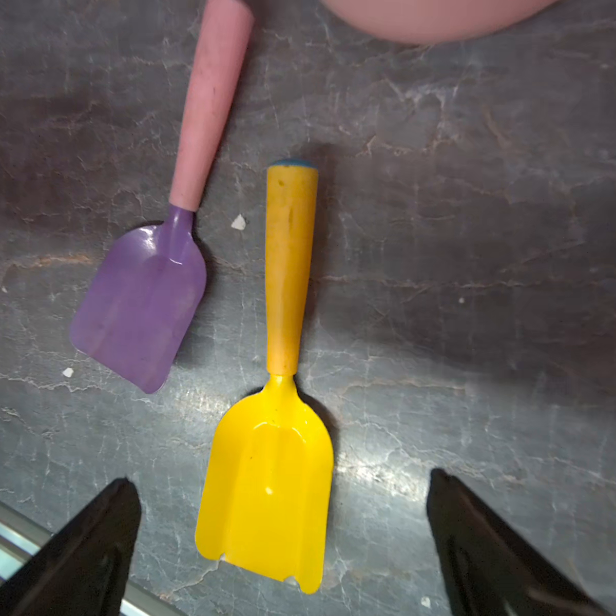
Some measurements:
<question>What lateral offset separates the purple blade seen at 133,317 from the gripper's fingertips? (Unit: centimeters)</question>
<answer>9.2 cm to the left.</answer>
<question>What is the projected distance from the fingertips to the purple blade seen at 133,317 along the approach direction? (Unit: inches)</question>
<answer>Approximately 4.9 in.</answer>
